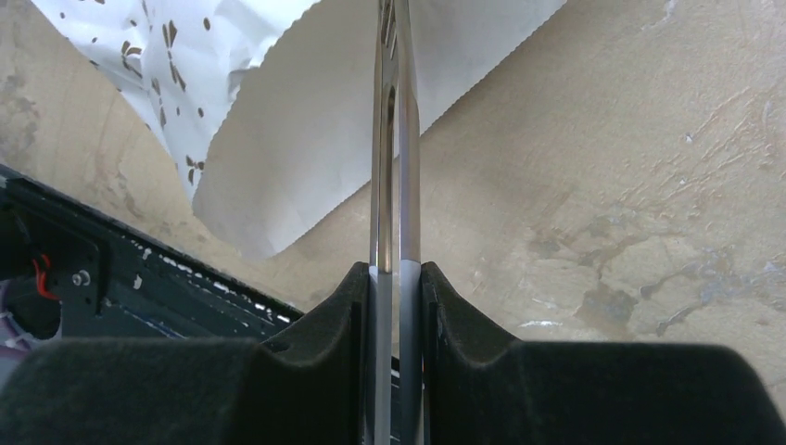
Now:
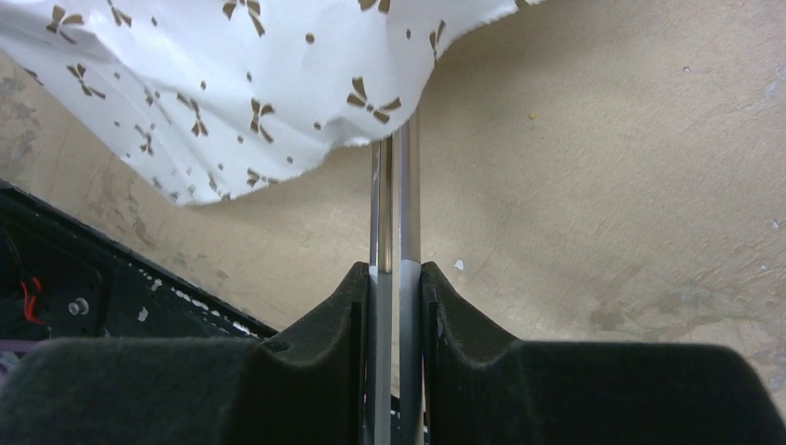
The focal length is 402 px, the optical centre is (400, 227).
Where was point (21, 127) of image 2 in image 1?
[25, 120]
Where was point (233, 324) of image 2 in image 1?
[214, 284]
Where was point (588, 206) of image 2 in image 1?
[516, 138]
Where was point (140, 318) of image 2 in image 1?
[135, 286]
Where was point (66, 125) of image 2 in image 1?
[61, 114]
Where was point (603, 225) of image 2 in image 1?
[532, 156]
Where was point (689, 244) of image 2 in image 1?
[612, 166]
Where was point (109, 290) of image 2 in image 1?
[107, 262]
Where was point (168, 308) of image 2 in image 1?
[158, 274]
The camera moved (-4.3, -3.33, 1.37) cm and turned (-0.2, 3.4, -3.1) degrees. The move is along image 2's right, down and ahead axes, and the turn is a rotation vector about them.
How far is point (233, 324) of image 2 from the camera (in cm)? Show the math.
Same point in image 1: (214, 284)
Lens distortion: small
Corrected for the turn = (214, 284) rotated by (0.2, -3.4, 3.1) degrees = (181, 273)
Parallax in x = 181 − 233 = -52 px
Pixels from centre = 181 − 400 = -219 px
Depth = (focal length × move right − pixels from centre × move ahead) / parallax = (402 × (-4.3) − (-219) × 1.37) / (-52) = (-1728.6 − (-300.03)) / (-52) = -1428.57 / (-52) = 27.5 cm
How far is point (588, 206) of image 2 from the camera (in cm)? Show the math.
Same point in image 1: (516, 138)
Lens distortion: small
Corrected for the turn = (516, 138) rotated by (0.2, -3.4, 3.1) degrees = (495, 144)
Parallax in x = 495 − 588 = -93 px
Pixels from centre = 495 − 400 = 95 px
Depth = (focal length × move right − pixels from centre × move ahead) / parallax = (402 × (-4.3) − 95 × 1.37) / (-93) = (-1728.6 − 130.15) / (-93) = -1858.75 / (-93) = 20.0 cm
